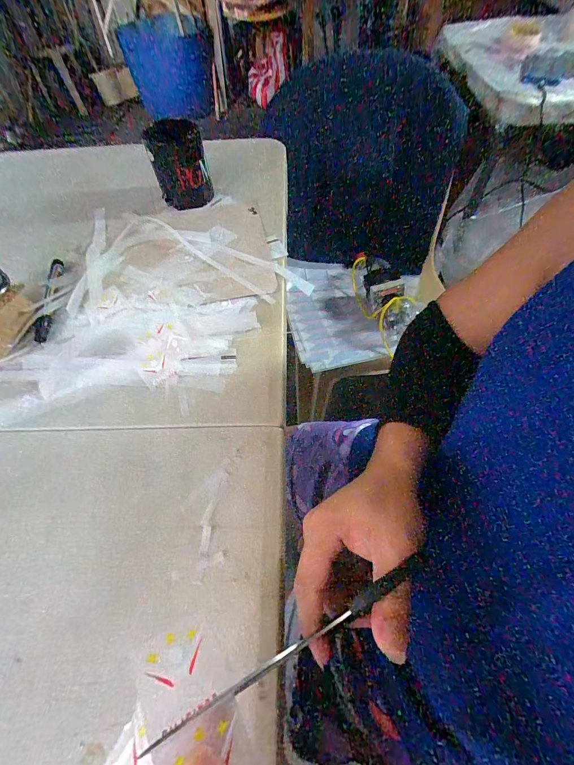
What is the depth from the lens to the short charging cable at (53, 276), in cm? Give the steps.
Edges: (60, 259), (38, 343)
Actual size across the line of sight ≈ 11.0 cm
Apparent size = √((60 − 38)² + (343 − 259)²) = 87 px
Focal length ≈ 340 px
Depth = focal length × actual size ÷ apparent size = 340 × 11.0 ÷ 87 = 43.0 cm
